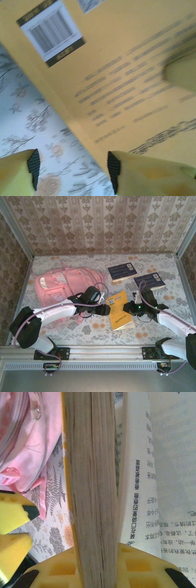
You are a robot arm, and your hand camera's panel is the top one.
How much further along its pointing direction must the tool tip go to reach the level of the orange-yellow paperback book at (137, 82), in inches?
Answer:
~2.0 in
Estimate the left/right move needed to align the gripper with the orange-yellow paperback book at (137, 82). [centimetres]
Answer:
right: 4.6 cm
